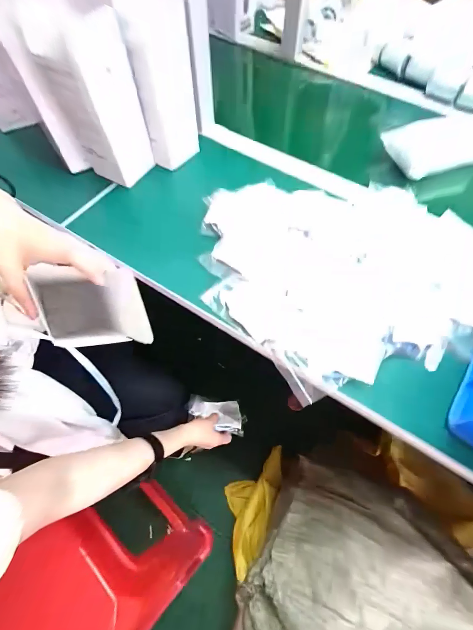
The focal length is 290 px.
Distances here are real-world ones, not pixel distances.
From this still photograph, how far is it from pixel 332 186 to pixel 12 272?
17.98 inches

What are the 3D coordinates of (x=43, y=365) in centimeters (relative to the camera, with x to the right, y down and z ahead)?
(-26.6, 7.2, 41.3)

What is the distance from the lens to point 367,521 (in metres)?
0.56

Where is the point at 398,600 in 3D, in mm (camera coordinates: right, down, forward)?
(308, 546, 517)

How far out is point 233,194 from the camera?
1.538ft

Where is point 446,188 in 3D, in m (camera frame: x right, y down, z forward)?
(0.396, -0.235, 0.546)

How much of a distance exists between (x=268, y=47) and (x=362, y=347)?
2.562ft

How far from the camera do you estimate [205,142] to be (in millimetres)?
557

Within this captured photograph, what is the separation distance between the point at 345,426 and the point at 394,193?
0.92 m

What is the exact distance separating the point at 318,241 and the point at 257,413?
38.37 inches

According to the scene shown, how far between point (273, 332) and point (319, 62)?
682 millimetres

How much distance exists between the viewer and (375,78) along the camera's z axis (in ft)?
2.18

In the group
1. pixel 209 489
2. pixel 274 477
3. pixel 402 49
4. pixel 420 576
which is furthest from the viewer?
pixel 209 489

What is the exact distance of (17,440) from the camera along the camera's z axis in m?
0.39

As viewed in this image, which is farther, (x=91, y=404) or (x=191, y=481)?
(x=191, y=481)

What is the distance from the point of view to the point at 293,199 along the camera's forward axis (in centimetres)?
46.7

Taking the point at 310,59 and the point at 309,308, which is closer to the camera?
the point at 309,308

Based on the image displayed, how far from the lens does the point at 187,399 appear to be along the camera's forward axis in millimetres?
626

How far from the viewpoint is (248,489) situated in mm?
916

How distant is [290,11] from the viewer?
101.8 cm

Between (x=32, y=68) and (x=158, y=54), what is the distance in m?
0.16

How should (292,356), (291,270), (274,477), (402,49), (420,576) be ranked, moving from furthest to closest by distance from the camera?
1. (274,477)
2. (402,49)
3. (420,576)
4. (291,270)
5. (292,356)

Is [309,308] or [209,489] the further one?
[209,489]
